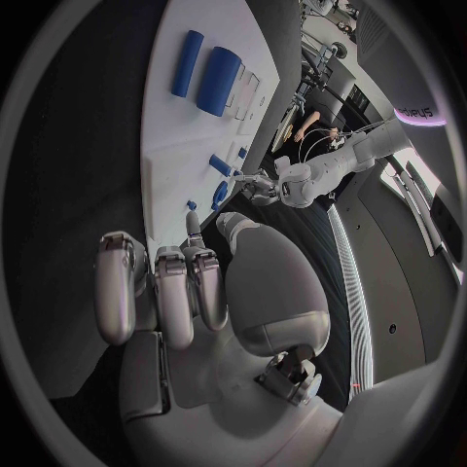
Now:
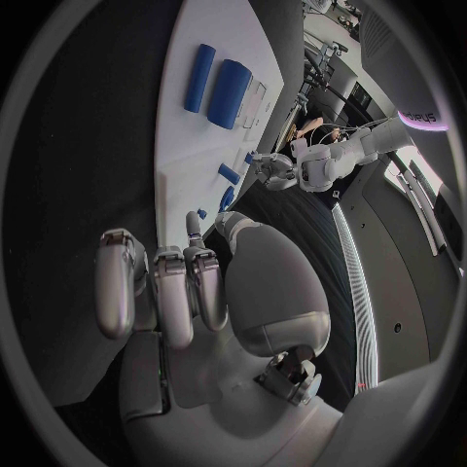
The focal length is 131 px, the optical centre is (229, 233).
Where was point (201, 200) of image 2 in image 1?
[192, 192]
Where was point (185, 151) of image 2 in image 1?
[173, 138]
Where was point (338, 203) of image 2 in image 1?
[333, 205]
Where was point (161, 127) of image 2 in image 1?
[147, 112]
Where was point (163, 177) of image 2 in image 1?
[150, 163]
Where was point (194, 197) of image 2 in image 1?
[183, 187]
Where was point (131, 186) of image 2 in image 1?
[117, 171]
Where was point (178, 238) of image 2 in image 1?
[167, 230]
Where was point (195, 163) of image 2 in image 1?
[183, 151]
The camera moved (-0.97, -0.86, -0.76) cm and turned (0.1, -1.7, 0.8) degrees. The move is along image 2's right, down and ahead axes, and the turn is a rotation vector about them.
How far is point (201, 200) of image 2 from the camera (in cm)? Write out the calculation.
In image 1: (192, 192)
Lens distortion: too large to triangulate
Depth ≈ 21.9 cm
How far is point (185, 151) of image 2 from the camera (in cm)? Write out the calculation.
In image 1: (173, 138)
Lens distortion: too large to triangulate
Depth ≈ 13.7 cm
